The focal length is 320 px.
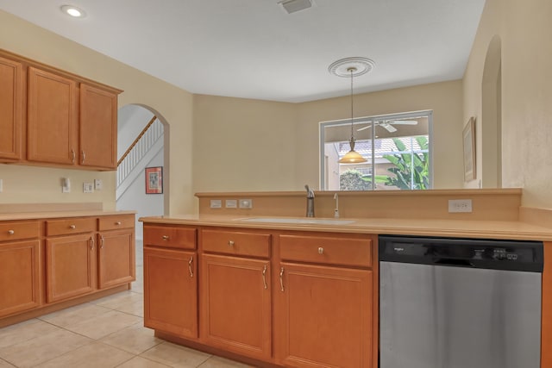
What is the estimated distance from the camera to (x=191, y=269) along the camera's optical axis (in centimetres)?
208

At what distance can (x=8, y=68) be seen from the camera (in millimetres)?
2627

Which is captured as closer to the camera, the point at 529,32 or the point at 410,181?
the point at 529,32

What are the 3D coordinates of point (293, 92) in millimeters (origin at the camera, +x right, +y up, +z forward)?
(290, 1502, 5211)

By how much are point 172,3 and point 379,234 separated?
8.63 feet

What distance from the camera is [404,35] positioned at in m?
3.35

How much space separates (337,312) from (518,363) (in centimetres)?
75

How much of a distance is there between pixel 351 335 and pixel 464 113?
404 centimetres

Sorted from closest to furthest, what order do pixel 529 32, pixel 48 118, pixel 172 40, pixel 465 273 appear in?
pixel 465 273, pixel 529 32, pixel 48 118, pixel 172 40

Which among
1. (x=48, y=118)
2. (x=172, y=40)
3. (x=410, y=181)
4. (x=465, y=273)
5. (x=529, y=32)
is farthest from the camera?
(x=410, y=181)

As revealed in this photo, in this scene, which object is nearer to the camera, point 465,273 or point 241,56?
point 465,273

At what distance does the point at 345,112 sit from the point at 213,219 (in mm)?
3916

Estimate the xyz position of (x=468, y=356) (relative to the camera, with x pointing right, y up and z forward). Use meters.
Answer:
(0.83, -0.74, 1.36)

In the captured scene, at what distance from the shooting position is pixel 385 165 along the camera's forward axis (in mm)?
5270

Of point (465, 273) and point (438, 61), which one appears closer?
point (465, 273)

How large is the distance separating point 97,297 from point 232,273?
7.01 ft

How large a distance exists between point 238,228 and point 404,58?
3230mm

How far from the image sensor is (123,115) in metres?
7.68

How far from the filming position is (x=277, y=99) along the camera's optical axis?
557cm

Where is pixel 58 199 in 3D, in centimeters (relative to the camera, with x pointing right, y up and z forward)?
(-223, -16, 324)

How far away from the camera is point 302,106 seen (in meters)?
5.75

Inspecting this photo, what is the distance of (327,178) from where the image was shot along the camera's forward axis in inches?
224

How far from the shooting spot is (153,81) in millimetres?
4422
